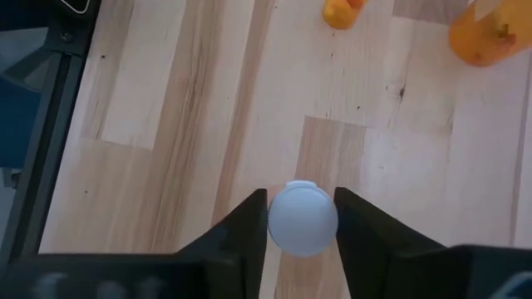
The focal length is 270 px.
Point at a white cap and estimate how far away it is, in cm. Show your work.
Position in the image: (303, 213)
Edge pixels: (275, 196), (330, 243)
Size in pixels = sqrt((330 - 275)^2 + (243 - 196)^2) = 72 px
Real size: about 2.6 cm
Depth = focal length * real size / size in pixels = 270 * 2.6 / 72 = 9.8 cm
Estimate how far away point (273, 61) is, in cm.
17.1
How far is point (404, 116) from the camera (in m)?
0.17
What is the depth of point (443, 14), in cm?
17.2
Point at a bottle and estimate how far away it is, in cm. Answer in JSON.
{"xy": [490, 32], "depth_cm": 14.6}
